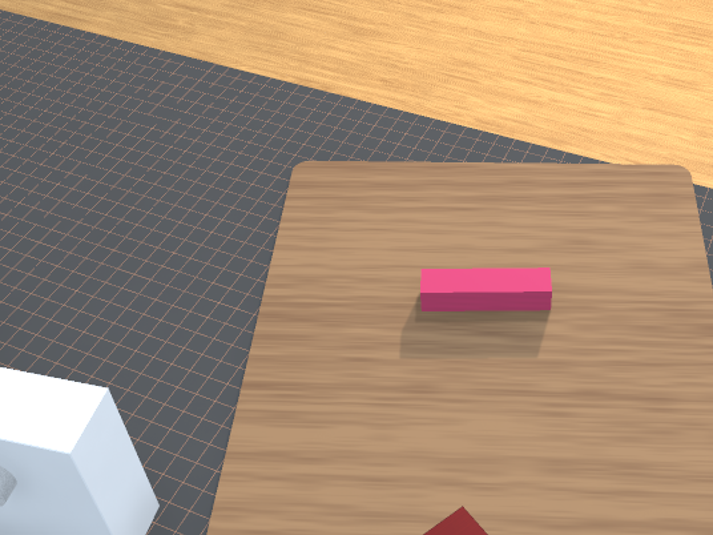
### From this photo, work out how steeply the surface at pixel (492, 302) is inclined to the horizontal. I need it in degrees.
90

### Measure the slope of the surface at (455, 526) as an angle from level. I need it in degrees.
0

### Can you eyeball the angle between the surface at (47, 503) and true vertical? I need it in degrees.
0

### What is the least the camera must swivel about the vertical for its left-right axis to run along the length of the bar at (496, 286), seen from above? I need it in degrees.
4

